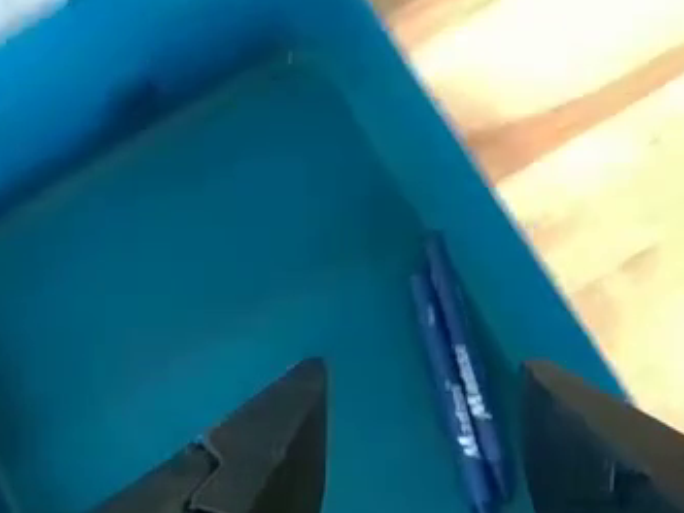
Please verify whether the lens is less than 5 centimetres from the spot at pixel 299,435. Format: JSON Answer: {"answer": false}
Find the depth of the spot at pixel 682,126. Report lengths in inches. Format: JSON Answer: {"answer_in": 8.8}
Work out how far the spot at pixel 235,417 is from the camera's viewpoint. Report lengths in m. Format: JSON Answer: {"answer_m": 0.083}
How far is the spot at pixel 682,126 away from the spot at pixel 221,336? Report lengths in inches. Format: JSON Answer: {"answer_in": 6.8}
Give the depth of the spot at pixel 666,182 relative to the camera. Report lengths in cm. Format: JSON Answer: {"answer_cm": 22.0}
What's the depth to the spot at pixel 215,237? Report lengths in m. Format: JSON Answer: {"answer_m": 0.235}
